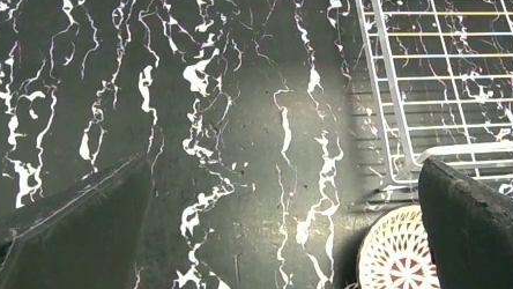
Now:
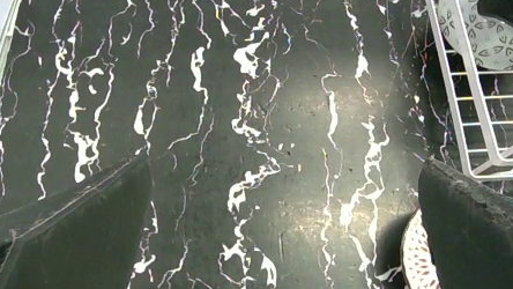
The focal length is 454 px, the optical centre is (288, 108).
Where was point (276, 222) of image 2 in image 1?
[231, 244]
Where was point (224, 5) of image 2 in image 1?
[172, 21]
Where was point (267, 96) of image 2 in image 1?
[218, 114]
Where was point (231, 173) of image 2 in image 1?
[183, 196]
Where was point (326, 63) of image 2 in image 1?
[278, 78]
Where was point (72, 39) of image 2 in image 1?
[10, 61]
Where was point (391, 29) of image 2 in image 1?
[341, 42]
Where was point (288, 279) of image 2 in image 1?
out of view
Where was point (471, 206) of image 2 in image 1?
on the gripper
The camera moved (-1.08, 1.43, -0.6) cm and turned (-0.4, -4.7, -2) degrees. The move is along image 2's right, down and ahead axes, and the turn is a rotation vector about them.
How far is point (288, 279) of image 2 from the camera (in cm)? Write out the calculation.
Same point in image 1: out of view, so can't triangulate
Depth by eye: about 40.9 cm
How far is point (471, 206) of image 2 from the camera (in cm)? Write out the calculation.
Same point in image 1: it moves with the camera, so can't triangulate
Depth by eye: about 10.9 cm
